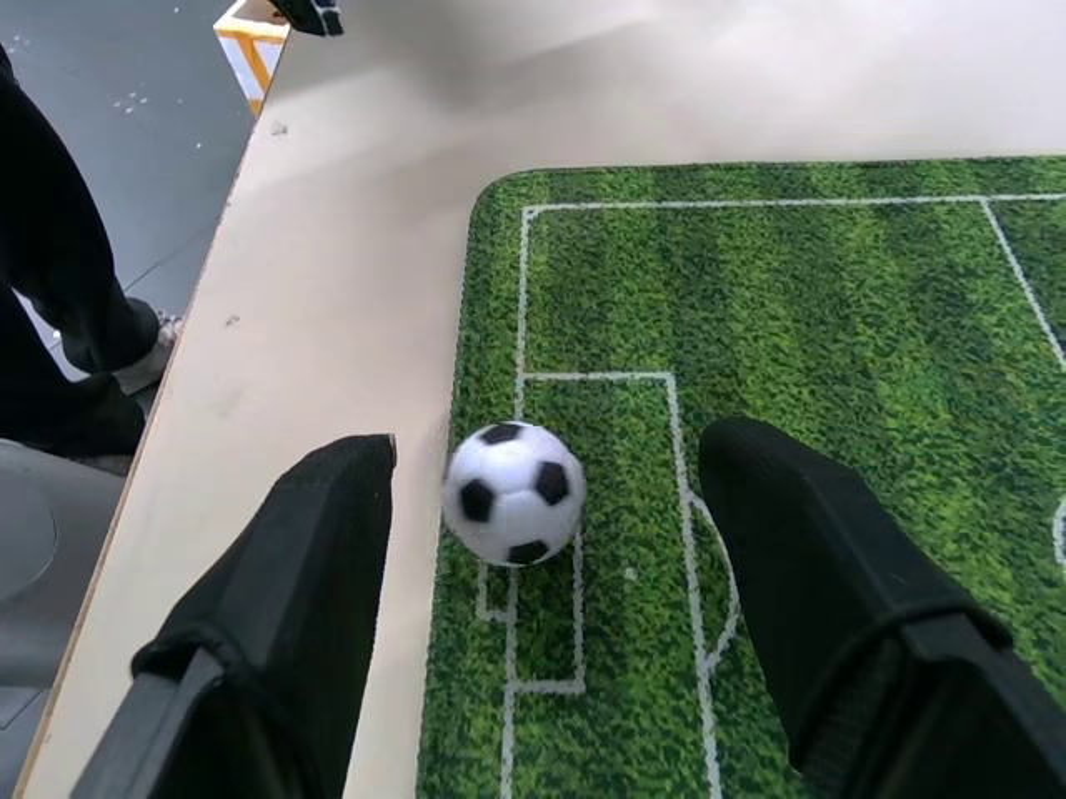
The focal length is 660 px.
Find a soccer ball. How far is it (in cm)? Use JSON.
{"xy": [512, 481], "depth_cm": 10.0}
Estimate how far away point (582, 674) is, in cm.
10.6
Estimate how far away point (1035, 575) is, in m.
0.109
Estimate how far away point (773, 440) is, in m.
0.089
